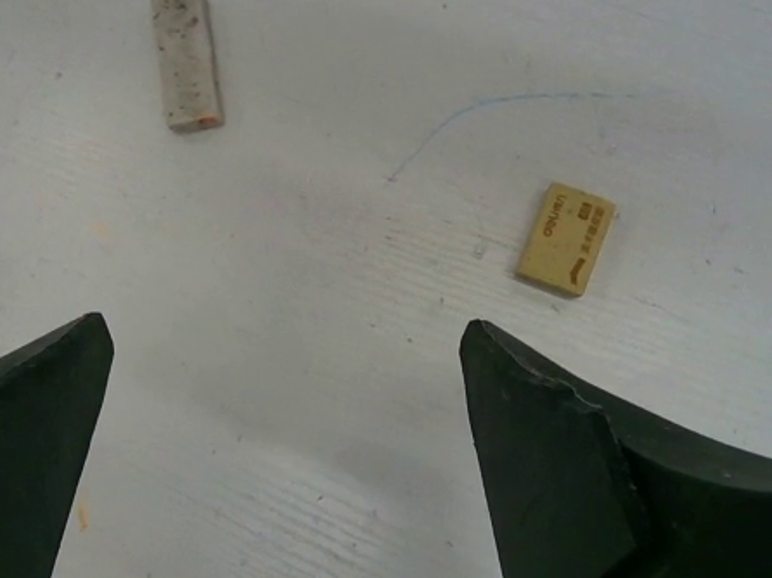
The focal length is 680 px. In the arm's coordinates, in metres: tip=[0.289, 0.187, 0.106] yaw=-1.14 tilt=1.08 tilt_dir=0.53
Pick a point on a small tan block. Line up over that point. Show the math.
Small tan block: at (575, 217)
Going straight down, the gripper lands at: (343, 354)
Offset right in the picture ≈ 0.078 m
Offset up in the picture ≈ 0.043 m
Picture right, in the arm's axes = (cos(yaw), sin(yaw)) = (cos(-1.14), sin(-1.14)) = (0.418, -0.909)
Picture up, in the arm's axes = (-sin(yaw), cos(yaw)) = (0.909, 0.418)
Move = offset right × picture right + offset up × picture up = 0.078 × (0.418, -0.909) + 0.043 × (0.909, 0.418) = (0.072, -0.053) m
Goal = tip + move = (0.289, 0.187) + (0.072, -0.053) = (0.361, 0.134) m
Distance to move = √(0.072² + (-0.053)²) = 0.089 m
Already lined up (within 0.02 m)? 0.089 ≥ 0.02, so no
